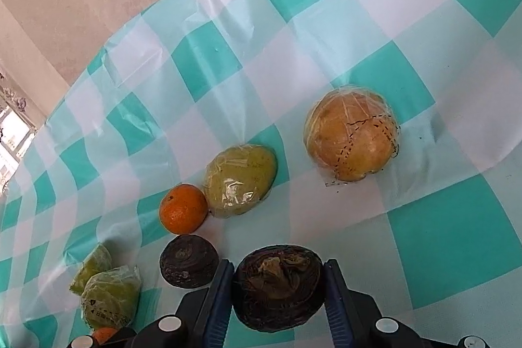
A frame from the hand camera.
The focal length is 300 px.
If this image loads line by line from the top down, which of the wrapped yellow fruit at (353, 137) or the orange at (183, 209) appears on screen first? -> the wrapped yellow fruit
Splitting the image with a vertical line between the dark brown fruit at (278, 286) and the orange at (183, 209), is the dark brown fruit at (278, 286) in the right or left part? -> right
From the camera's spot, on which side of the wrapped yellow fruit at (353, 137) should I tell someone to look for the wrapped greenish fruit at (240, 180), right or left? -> left
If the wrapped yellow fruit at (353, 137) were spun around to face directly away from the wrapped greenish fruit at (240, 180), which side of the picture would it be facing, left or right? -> right
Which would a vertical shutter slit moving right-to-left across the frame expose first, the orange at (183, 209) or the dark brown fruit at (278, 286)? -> the dark brown fruit
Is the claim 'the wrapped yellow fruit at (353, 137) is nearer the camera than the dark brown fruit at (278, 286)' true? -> no
